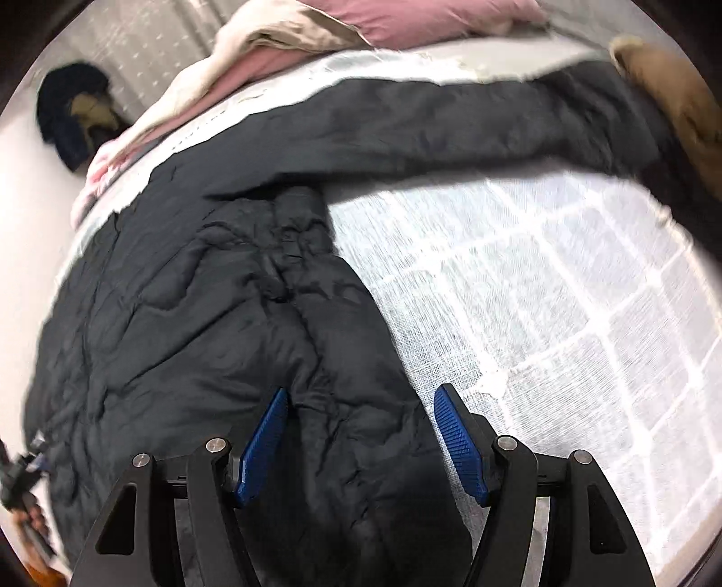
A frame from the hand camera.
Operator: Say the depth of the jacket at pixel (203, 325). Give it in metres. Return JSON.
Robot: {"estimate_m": 0.125}
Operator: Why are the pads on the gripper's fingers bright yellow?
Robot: The pads on the gripper's fingers are blue, not yellow.
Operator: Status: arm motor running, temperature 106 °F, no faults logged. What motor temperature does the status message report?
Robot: 106 °F
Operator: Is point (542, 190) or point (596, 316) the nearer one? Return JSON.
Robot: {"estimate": "point (596, 316)"}
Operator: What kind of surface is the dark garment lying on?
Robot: A pale cloth with white lines
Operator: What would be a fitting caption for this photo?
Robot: A robot gripper reaches toward a dark garment with one sleeve stretched out.
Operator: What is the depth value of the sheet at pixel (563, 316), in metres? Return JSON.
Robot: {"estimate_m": 0.127}
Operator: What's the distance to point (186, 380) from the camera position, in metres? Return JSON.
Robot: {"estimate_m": 0.114}
